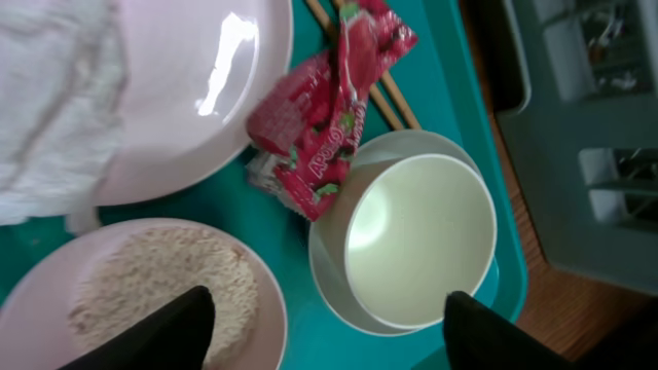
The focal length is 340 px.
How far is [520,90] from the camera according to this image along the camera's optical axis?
9.32 inches

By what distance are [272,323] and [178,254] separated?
0.064 m

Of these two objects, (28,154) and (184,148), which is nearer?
(28,154)

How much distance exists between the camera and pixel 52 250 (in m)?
0.174

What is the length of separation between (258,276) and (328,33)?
15.1 centimetres

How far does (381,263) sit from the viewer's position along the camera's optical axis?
0.206 meters

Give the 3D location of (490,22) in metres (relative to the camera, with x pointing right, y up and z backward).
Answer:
(0.112, 0.114, -0.231)

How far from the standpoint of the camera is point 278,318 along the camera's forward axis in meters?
0.176

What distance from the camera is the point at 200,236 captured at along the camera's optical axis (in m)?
0.186

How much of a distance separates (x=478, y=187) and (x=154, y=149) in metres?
0.171

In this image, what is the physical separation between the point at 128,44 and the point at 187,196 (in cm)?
8.4

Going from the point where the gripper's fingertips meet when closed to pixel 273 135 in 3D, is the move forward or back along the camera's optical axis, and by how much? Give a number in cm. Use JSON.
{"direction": "forward", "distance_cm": 5.7}

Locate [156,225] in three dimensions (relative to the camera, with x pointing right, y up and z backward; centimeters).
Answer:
(-9.1, -2.1, -17.5)

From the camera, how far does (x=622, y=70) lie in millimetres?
185

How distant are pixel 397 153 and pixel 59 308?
18.8cm

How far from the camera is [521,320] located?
0.990 ft

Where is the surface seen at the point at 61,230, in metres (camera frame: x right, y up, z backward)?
(-0.142, -0.024, -0.174)

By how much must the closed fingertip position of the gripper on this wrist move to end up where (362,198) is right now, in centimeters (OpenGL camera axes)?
(1.5, 2.8, -4.9)

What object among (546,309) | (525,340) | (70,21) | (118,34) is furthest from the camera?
(546,309)

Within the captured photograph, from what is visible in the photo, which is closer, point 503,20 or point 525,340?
point 525,340

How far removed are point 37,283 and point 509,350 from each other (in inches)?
6.77

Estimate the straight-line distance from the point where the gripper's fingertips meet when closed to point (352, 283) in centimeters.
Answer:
5.4

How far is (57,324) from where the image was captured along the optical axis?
0.164m

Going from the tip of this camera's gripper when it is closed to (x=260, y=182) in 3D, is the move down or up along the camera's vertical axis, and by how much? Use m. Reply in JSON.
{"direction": "up", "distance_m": 0.036}

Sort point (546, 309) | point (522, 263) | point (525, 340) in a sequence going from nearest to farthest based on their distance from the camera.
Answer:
point (525, 340) < point (522, 263) < point (546, 309)

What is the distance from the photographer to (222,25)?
0.183 meters
